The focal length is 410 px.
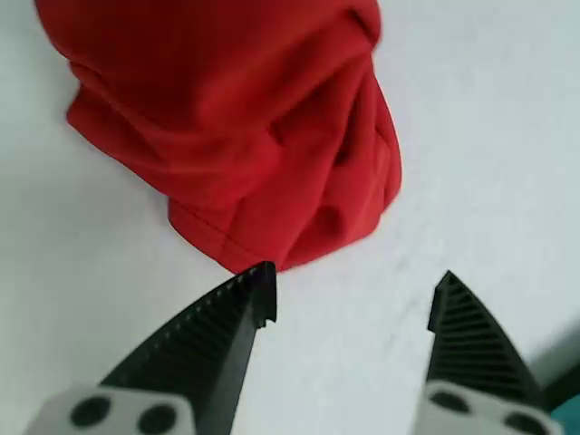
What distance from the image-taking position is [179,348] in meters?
0.09

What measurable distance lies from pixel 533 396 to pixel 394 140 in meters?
0.18

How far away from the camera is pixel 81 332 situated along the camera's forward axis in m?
0.23

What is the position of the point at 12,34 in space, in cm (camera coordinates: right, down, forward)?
(-15.0, -9.6, 21.2)

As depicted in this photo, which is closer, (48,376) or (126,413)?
(126,413)

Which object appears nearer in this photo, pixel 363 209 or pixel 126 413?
pixel 126 413

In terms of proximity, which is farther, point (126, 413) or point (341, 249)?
point (341, 249)

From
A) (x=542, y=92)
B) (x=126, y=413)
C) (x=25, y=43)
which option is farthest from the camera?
(x=542, y=92)

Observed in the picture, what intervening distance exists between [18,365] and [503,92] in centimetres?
32.3

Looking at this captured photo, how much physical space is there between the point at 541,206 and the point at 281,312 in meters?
0.18

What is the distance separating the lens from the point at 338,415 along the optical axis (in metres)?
0.26

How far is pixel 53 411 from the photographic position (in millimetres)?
70

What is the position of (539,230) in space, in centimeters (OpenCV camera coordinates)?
(15.2, 0.8, 26.0)

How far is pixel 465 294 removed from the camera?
4.34 inches

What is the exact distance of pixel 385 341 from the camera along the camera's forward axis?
0.26 metres

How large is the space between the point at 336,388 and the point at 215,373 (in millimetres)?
188

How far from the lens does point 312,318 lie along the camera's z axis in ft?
0.81

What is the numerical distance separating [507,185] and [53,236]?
26.7 centimetres

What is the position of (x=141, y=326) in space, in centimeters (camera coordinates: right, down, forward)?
(-9.0, 6.2, 23.5)

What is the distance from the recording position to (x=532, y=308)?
26.4 centimetres

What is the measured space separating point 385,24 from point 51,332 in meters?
0.26

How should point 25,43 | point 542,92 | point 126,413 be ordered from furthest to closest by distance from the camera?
point 542,92, point 25,43, point 126,413

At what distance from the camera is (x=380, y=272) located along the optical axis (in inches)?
9.85
